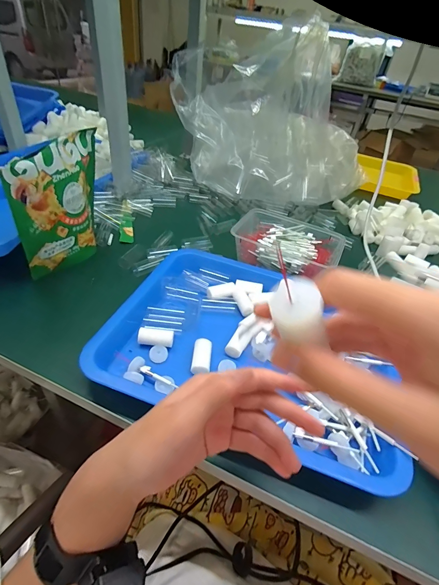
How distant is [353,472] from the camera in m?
0.27

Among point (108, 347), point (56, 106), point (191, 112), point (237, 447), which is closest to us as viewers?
point (237, 447)

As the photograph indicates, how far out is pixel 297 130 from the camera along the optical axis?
2.139 feet

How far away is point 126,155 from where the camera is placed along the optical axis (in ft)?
2.17

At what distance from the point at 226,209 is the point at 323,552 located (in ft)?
1.92

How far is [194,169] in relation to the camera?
0.67m

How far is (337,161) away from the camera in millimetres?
676

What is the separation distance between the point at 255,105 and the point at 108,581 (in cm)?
65.2

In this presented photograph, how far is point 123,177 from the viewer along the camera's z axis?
0.66m

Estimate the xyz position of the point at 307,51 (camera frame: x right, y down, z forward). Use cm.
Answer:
(18.3, -50.2, 65.1)

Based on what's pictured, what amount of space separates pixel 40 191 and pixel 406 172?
1.06 m

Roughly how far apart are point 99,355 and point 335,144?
0.64 meters

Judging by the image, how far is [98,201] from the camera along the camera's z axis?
610 millimetres

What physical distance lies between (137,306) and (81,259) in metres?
0.16

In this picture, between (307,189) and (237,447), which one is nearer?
(237,447)

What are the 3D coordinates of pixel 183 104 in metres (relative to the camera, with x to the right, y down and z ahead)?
(-0.071, -0.365, 0.608)

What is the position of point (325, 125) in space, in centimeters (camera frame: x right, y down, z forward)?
(22.9, -36.1, 67.4)

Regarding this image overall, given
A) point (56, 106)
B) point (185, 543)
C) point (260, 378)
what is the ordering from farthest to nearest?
point (56, 106) → point (185, 543) → point (260, 378)

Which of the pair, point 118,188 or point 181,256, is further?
point 118,188

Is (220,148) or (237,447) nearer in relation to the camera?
(237,447)

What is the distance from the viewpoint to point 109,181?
672 mm

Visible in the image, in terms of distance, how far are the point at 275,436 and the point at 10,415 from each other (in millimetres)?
752

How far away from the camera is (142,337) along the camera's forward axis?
0.37 metres
